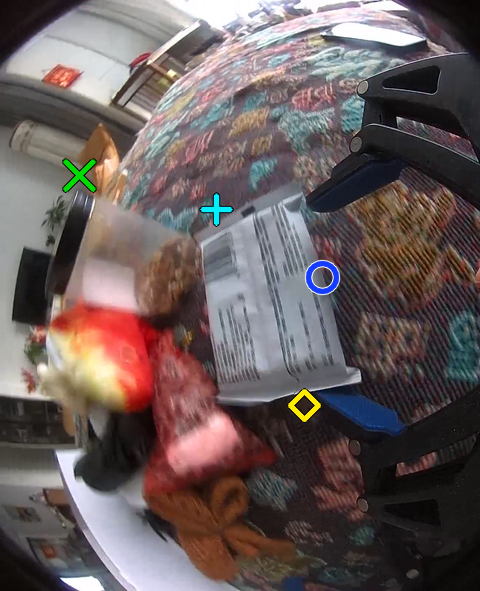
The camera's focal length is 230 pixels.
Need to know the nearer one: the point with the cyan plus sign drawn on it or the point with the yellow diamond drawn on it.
the point with the yellow diamond drawn on it

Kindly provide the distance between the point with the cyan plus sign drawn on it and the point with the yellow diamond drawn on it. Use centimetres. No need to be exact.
19 cm

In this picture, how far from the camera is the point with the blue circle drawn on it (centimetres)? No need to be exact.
14 cm

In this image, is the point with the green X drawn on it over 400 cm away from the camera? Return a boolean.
false

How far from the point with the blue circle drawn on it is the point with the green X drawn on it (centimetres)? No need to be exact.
319 cm

